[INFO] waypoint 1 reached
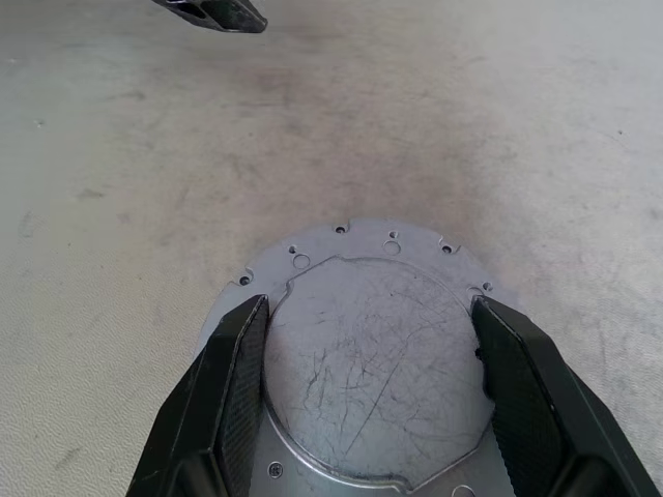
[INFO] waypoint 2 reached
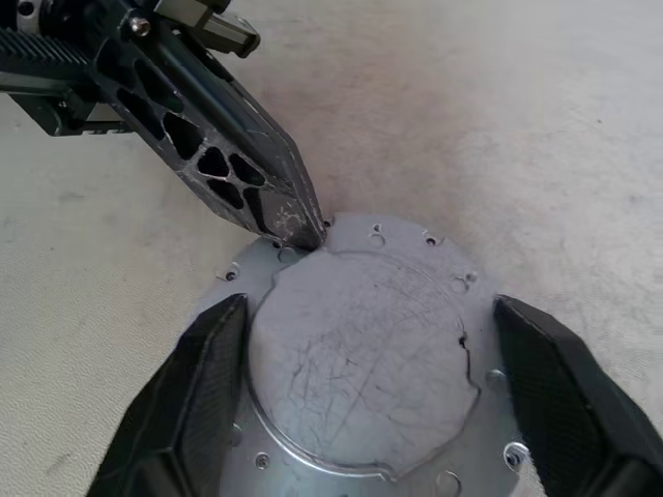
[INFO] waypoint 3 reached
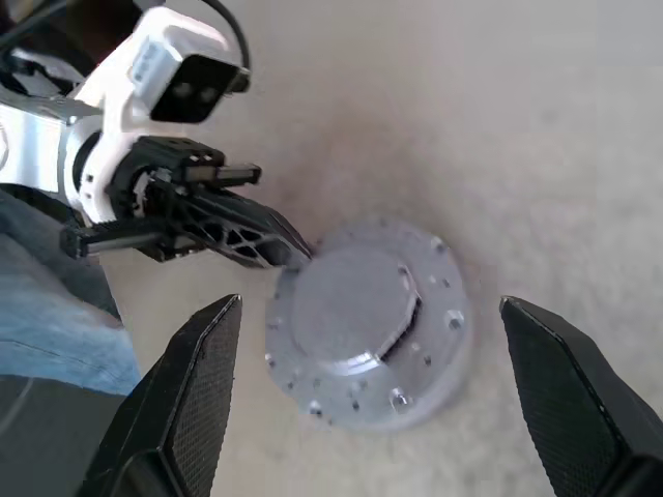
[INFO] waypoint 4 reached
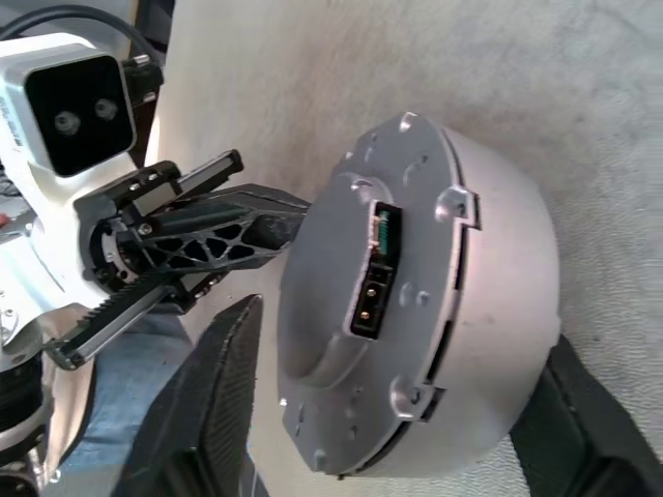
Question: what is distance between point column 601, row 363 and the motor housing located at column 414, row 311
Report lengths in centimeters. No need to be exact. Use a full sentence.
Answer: The actual distance between point column 601, row 363 and the motor housing located at column 414, row 311 is close to 7 centimetres.

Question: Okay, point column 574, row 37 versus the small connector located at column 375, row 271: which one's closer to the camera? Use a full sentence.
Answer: In the comparison between point column 574, row 37 and the small connector located at column 375, row 271, the closer to the camera is the small connector located at column 375, row 271.

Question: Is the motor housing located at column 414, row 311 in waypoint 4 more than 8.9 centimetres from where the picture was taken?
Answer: No.

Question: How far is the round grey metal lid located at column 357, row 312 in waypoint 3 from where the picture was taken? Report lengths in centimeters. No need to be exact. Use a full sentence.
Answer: From the look of it, the round grey metal lid located at column 357, row 312 in waypoint 3 is 16 centimetres from the camera.

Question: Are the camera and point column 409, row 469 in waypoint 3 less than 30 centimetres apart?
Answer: Yes.

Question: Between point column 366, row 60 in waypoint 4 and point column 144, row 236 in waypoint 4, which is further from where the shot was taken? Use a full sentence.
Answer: Between point column 144, row 236 in waypoint 4 and point column 366, row 60 in waypoint 4, the greater distance from the camera belongs to point column 366, row 60 in waypoint 4.

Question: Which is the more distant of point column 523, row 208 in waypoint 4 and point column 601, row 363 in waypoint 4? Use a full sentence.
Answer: Comparing point column 601, row 363 in waypoint 4 and point column 523, row 208 in waypoint 4, the more distant object is point column 601, row 363 in waypoint 4.

